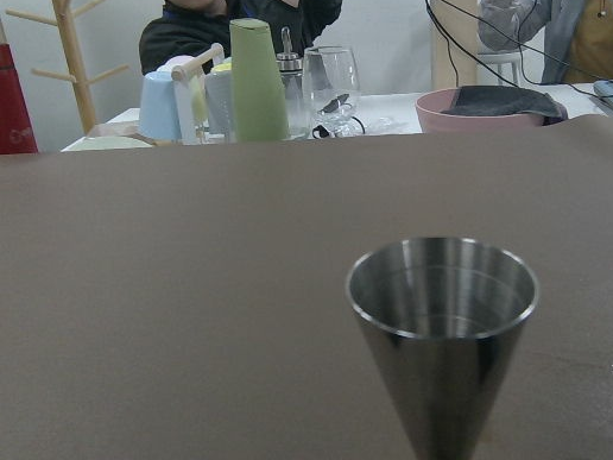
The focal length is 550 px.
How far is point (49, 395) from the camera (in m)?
0.271
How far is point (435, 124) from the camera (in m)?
0.769
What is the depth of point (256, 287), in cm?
35.6
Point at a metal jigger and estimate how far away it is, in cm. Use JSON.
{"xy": [442, 304], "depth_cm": 15.9}
